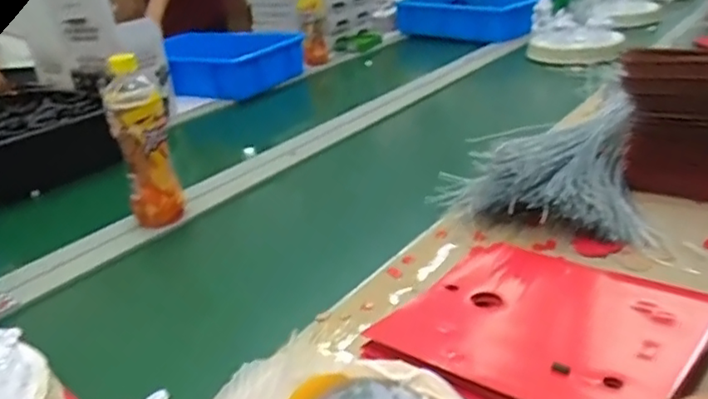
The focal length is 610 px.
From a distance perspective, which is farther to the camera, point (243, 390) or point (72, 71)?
point (72, 71)

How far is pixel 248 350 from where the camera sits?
40.72 inches

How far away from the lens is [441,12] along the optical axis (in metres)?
1.73

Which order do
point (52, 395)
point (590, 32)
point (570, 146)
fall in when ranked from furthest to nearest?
point (590, 32), point (570, 146), point (52, 395)

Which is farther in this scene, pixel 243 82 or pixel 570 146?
pixel 243 82

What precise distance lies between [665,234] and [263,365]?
447 mm

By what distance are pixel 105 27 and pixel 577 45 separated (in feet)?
3.37

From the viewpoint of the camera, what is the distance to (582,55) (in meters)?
1.36

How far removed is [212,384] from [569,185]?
2.113 ft

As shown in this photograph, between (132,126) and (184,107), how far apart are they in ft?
1.87

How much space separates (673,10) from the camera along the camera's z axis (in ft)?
6.09

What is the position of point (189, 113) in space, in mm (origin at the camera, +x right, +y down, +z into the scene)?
(-350, -183, 1296)

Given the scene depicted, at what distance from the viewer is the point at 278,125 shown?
4.530 feet

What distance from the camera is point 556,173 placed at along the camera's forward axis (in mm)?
698

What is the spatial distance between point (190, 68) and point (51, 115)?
375 millimetres

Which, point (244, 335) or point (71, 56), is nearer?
point (244, 335)

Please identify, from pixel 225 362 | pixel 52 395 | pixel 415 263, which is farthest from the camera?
pixel 225 362

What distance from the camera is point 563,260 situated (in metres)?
0.61

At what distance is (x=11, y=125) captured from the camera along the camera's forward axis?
0.99 m

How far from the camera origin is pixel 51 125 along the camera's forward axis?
1.02 metres

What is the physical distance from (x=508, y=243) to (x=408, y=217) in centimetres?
95.7

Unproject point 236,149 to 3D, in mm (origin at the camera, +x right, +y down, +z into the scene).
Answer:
(-265, -113, 1369)

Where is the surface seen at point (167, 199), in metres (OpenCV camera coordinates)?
(-0.243, 0.001, 0.792)
